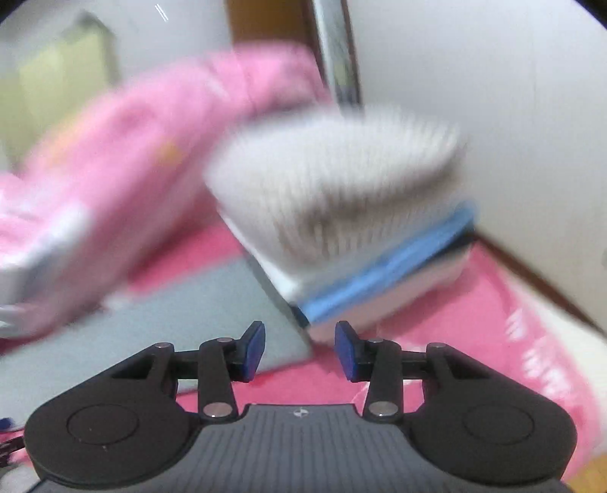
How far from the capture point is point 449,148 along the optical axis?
224mm

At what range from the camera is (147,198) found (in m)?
0.469

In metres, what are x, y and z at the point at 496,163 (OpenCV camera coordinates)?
(0.769, -0.385, 0.881)

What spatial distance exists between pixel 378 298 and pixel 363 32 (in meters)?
1.769

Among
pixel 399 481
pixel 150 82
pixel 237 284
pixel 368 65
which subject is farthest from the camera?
pixel 368 65

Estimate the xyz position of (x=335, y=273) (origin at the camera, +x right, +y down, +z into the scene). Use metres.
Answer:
(0.029, 0.010, 0.240)

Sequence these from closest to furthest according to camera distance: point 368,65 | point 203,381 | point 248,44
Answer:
point 203,381
point 368,65
point 248,44

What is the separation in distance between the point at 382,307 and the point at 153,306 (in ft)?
1.136

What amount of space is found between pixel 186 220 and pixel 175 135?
178mm

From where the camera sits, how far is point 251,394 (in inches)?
10.82

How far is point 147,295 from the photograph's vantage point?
0.437 metres

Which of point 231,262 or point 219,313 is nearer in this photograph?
point 219,313

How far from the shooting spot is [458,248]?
27.6 cm

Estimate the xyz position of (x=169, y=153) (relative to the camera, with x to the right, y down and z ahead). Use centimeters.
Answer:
(-24.8, -20.4, 47.0)

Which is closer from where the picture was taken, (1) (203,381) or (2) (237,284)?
(1) (203,381)

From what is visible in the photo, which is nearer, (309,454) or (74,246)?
(309,454)

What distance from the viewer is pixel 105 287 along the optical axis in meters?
0.463

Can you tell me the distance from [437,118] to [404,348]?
1218mm

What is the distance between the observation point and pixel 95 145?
0.439 m

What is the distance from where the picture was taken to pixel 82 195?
1.271 ft

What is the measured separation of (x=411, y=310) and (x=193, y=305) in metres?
0.303

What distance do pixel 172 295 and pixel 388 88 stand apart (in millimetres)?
1503

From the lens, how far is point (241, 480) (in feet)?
0.131
